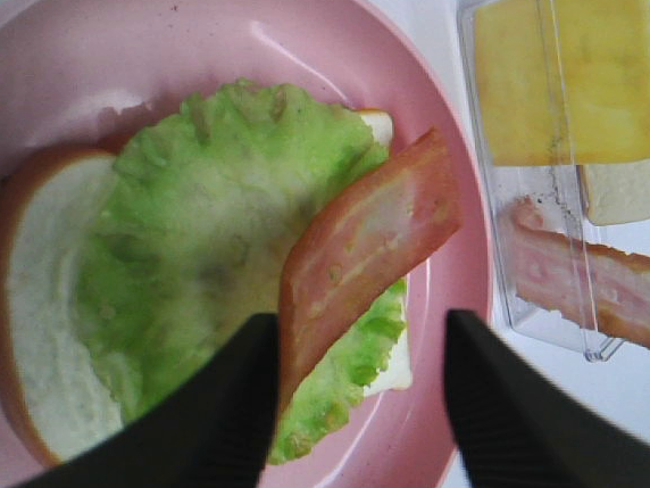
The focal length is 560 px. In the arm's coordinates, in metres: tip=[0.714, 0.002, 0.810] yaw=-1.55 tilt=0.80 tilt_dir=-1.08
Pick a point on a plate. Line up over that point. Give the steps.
Plate: pixel (105, 43)
Going straight down, the gripper lands at: (234, 311)
Gap right in the image ≈ -0.026 m
Gap up in the image ≈ 0.073 m
Image right, in the arm's axes = (cos(yaw), sin(yaw)) = (cos(-1.55), sin(-1.55)) = (0.021, -1.000)
Image up, in the arm's axes = (-sin(yaw), cos(yaw)) = (1.000, 0.021)
Move = gap right * image right + gap up * image up = -0.026 * (0.021, -1.000) + 0.073 * (1.000, 0.021) = (0.072, 0.028) m
Target = tip + move = (0.714, 0.002) + (0.072, 0.028) = (0.786, 0.030) m
Length of the move = sqrt(0.072^2 + 0.028^2) = 0.077 m
Lined up already (within 0.02 m)? 0.077 >= 0.02, so no
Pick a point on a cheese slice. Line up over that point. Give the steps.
Cheese slice: pixel (590, 104)
Going straight down, the gripper lands at: (234, 311)
Gap right in the image ≈ 0.158 m
Gap up in the image ≈ 0.073 m
Image right, in the arm's axes = (cos(yaw), sin(yaw)) = (cos(-1.55), sin(-1.55)) = (0.021, -1.000)
Image up, in the arm's axes = (-sin(yaw), cos(yaw)) = (1.000, 0.021)
Move = gap right * image right + gap up * image up = 0.158 * (0.021, -1.000) + 0.073 * (1.000, 0.021) = (0.076, -0.156) m
Target = tip + move = (0.714, 0.002) + (0.076, -0.156) = (0.790, -0.154) m
Length of the move = sqrt(0.076^2 + (-0.156)^2) = 0.174 m
Lined up already (within 0.02 m)? 0.174 >= 0.02, so no
